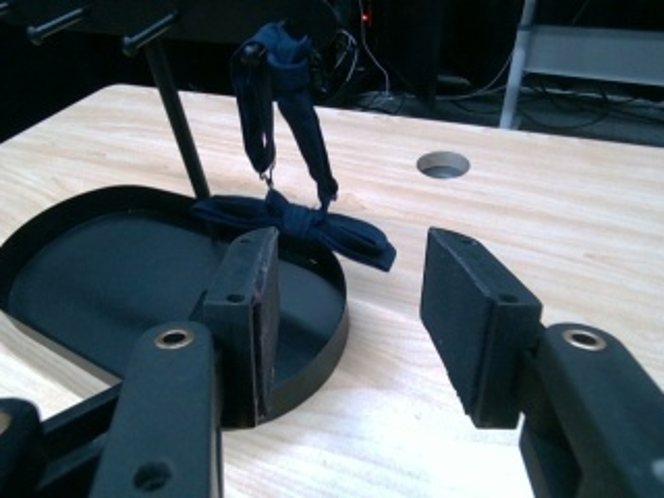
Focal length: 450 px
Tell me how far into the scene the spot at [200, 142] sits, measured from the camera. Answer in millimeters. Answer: 519
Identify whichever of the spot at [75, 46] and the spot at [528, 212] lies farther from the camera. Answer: spot at [75, 46]
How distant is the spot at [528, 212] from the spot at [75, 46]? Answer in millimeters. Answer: 1202
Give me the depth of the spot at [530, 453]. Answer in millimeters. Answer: 71
